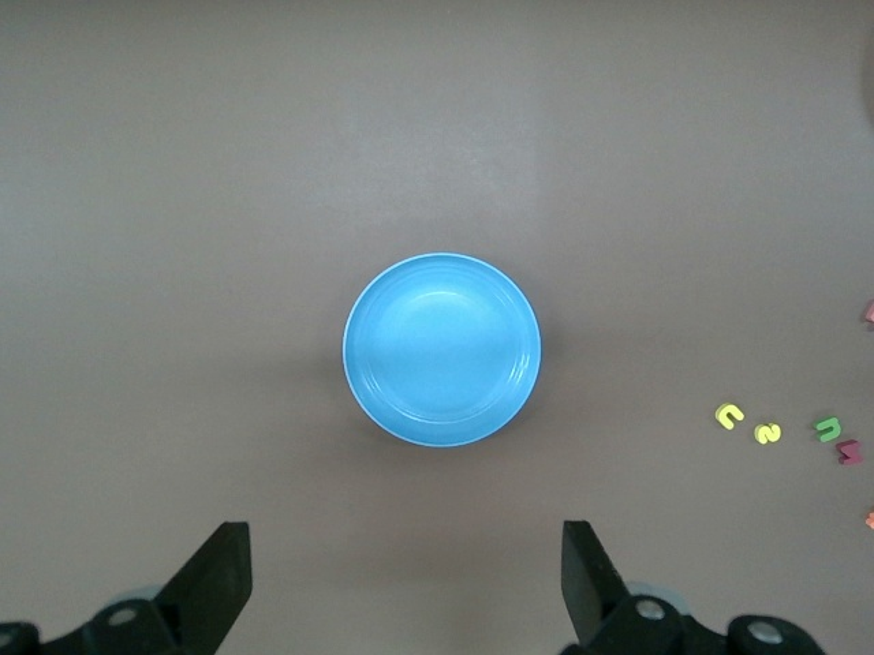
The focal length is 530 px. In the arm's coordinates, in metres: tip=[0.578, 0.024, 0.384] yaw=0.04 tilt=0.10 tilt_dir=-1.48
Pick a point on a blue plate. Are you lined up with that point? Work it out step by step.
Blue plate: pixel (441, 340)
Where the gripper would land: (429, 324)
Error right in the image ≈ 0.012 m
Error up in the image ≈ -0.017 m
Image right, in the arm's axes = (cos(yaw), sin(yaw)) = (cos(0.04), sin(0.04)) = (0.999, 0.040)
Image up, in the arm's axes = (-sin(yaw), cos(yaw)) = (-0.040, 0.999)
Move = error right × image right + error up × image up = 0.012 × (0.999, 0.040) + (-0.017) × (-0.040, 0.999) = (0.013, -0.017) m
Goal = tip + move = (0.578, 0.024) + (0.013, -0.017) = (0.591, 0.007) m
Distance to move = √(0.013² + (-0.017)²) = 0.021 m
Lined up (within 0.02 m)? 0.021 ≥ 0.02, so no
